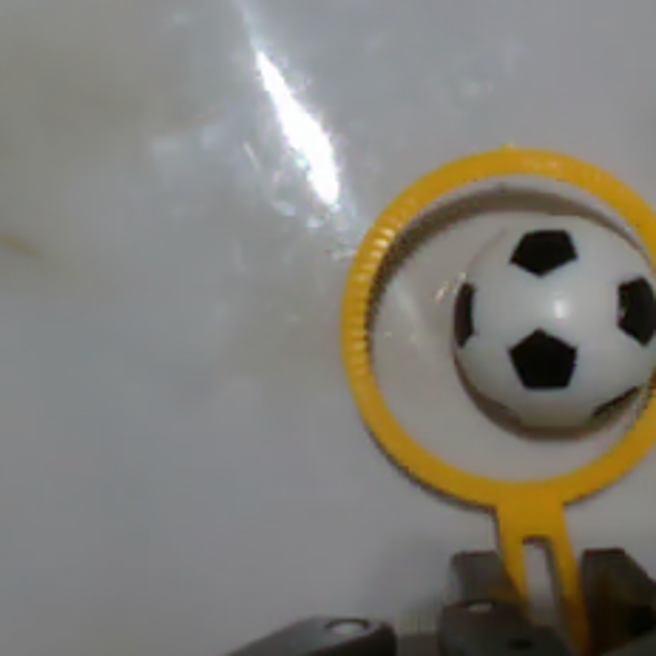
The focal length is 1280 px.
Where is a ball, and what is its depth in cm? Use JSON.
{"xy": [555, 310], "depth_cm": 20.3}
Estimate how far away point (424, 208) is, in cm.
23.4
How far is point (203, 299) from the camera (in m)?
0.236
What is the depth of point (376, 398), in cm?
22.9
